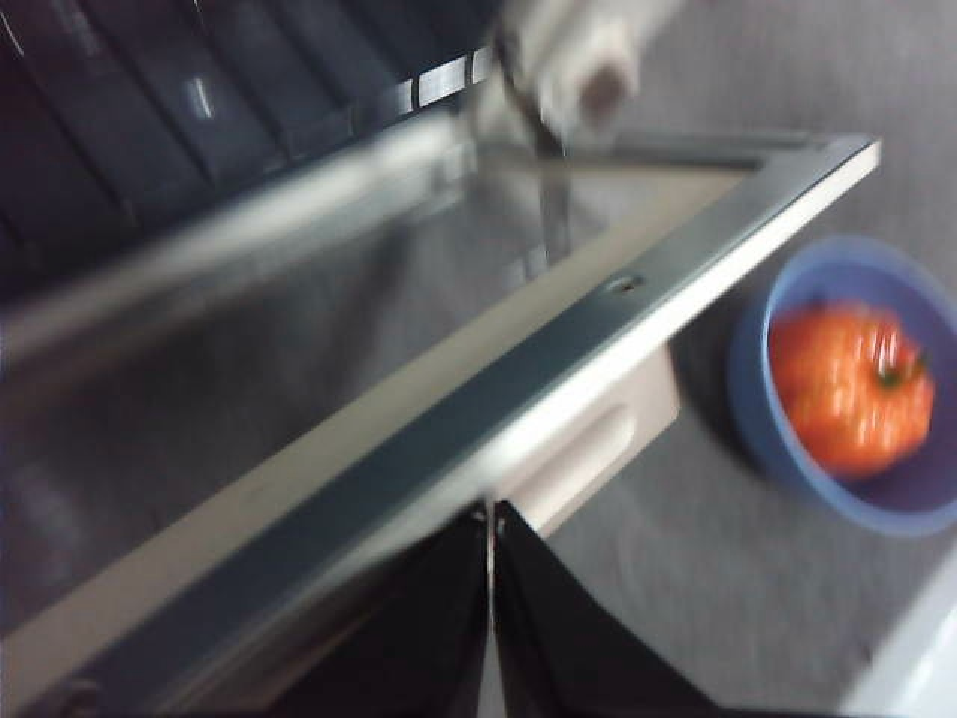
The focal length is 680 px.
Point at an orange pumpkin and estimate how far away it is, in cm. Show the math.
Position in the image: (853, 380)
Endpoints: (823, 307), (886, 466)
Apparent span = sqrt((886 - 823)^2 + (466 - 307)^2) = 171 px
True span: about 7.8 cm
Depth = focal length * true span / apparent span = 680 * 7.8 / 171 = 31.0 cm
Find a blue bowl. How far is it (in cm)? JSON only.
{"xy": [908, 500], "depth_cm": 32.2}
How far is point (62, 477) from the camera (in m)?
0.229
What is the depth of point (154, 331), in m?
0.249
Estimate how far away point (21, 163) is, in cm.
23.6
